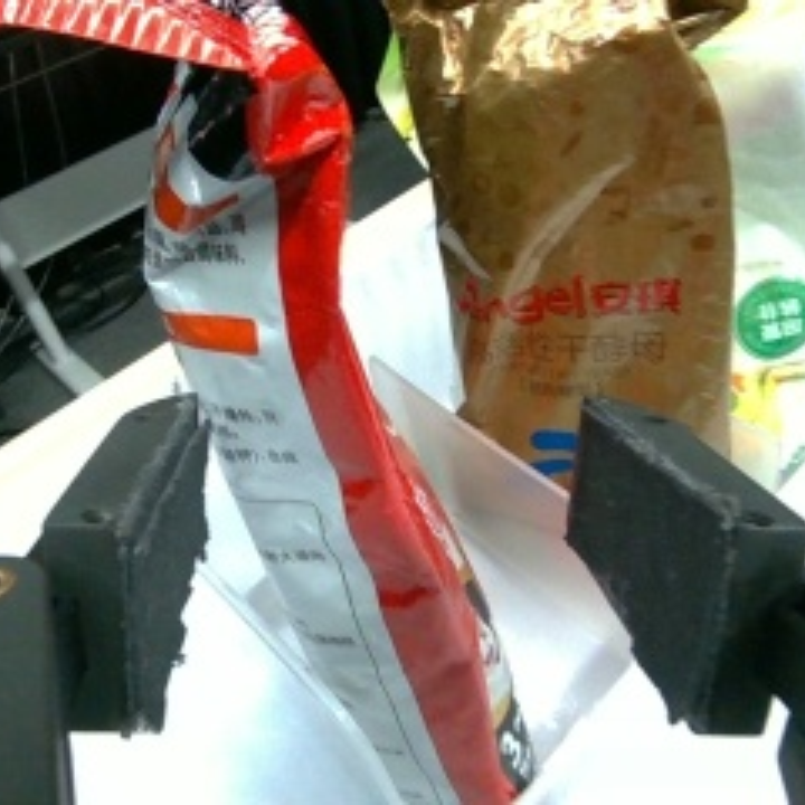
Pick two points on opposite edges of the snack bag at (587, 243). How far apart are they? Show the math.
Physical span: about 7.2 cm
Opposite edges: (441, 243), (732, 243)
Span in pixels = 732 - 441 = 291 px
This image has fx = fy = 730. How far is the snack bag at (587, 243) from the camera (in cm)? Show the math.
Depth = focal length * physical span / span in pixels = 730 * 7.2 / 291 = 18.1 cm
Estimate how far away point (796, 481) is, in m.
0.208
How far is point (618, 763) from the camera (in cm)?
20.5
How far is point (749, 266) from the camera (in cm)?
21.7
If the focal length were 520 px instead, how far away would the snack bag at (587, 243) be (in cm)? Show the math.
Depth = focal length * physical span / span in pixels = 520 * 7.2 / 291 = 12.9 cm
